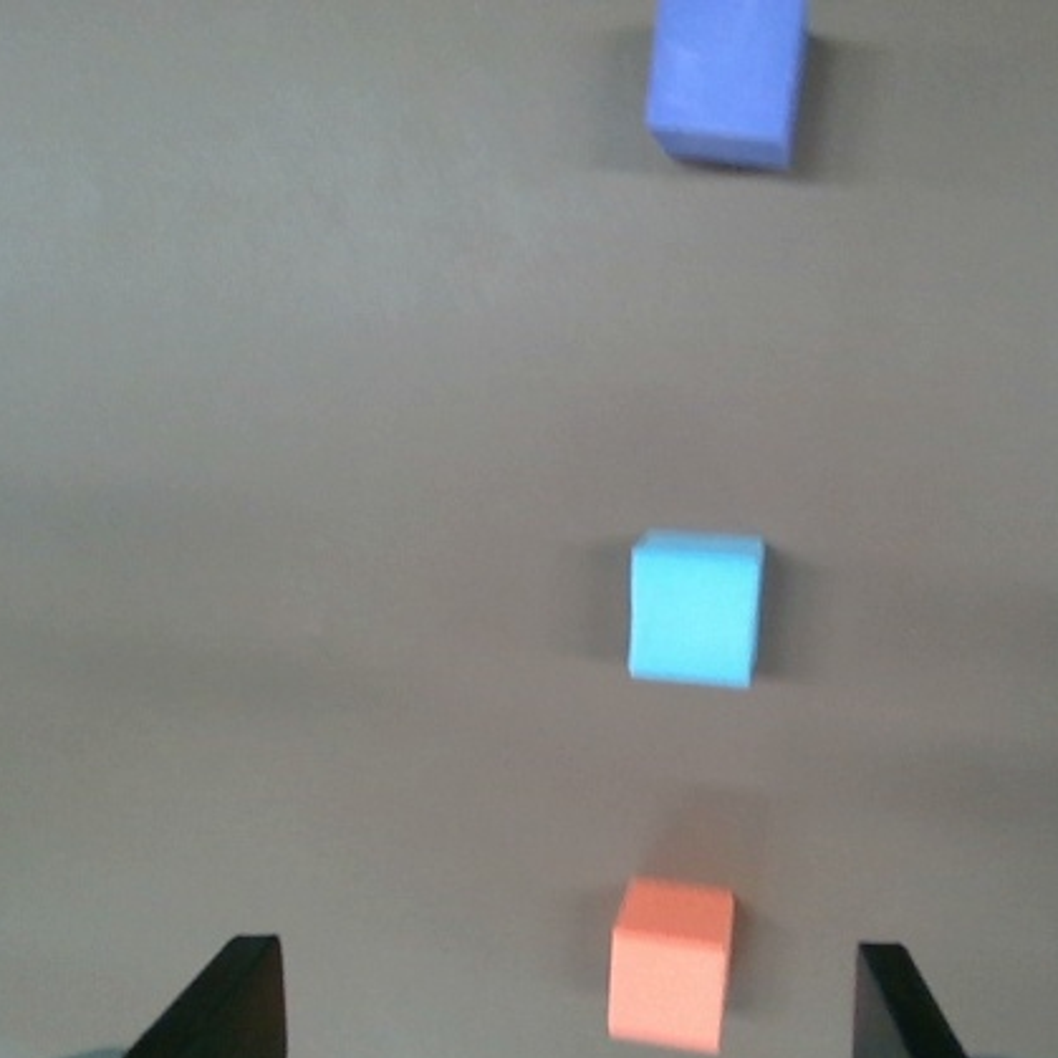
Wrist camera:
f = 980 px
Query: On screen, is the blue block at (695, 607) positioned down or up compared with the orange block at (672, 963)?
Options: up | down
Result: up
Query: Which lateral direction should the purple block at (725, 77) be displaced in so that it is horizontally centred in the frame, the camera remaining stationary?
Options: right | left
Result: left
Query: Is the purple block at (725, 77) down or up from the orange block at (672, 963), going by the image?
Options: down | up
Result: up
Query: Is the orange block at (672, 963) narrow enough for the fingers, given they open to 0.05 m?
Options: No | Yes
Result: No
